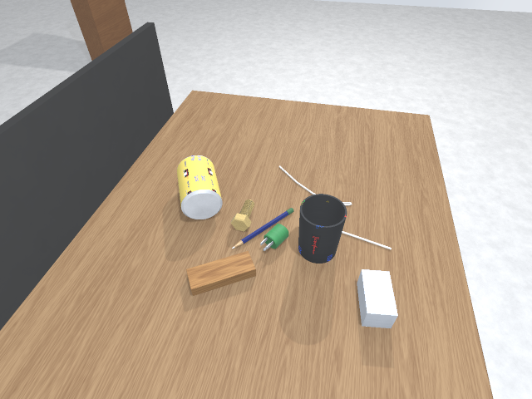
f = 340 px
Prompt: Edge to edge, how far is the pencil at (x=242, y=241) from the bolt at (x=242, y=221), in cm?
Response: 1.0 cm

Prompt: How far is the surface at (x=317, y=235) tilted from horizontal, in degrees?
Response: 88 deg

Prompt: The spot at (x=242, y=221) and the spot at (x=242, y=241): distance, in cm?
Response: 3.5 cm

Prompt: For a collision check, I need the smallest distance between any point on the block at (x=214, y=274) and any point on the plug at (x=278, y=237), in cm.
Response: 2.5 cm

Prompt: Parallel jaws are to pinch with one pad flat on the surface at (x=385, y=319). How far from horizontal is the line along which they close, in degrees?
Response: 0 deg

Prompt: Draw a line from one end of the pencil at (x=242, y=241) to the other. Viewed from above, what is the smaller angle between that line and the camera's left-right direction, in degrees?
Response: 40 deg

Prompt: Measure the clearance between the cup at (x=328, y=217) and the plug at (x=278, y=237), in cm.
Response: 1.9 cm

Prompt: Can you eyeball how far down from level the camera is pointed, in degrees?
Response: 44 deg

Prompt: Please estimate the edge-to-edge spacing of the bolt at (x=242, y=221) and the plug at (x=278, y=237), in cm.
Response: 3.4 cm

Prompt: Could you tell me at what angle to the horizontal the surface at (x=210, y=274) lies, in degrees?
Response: 0 deg

